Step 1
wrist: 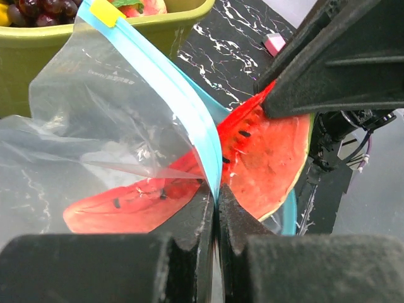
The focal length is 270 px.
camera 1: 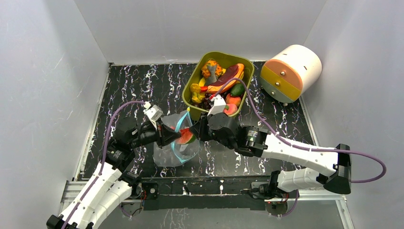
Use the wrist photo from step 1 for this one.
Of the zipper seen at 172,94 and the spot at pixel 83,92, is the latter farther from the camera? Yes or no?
Yes

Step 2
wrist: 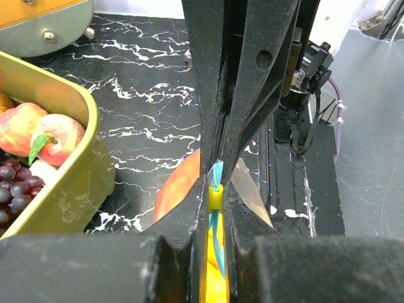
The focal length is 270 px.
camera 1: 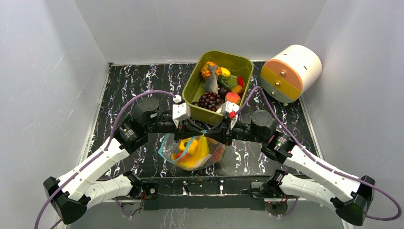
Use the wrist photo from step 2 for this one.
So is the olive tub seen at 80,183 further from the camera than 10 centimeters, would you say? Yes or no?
Yes

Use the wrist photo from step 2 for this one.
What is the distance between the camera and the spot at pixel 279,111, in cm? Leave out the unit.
52

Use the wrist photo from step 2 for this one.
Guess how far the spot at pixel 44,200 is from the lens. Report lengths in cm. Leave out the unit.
27

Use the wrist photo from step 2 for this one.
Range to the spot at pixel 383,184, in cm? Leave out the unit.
45

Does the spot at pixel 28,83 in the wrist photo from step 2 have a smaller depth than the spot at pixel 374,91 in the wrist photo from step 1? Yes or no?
No

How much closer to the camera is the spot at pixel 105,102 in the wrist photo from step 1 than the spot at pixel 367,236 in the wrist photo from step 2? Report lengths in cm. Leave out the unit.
25

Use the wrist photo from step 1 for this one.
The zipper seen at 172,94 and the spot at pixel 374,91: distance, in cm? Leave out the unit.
10

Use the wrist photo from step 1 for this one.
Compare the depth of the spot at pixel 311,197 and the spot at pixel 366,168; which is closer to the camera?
spot at pixel 311,197

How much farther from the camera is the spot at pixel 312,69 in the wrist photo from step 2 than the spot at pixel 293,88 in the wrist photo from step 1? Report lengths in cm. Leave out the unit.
27

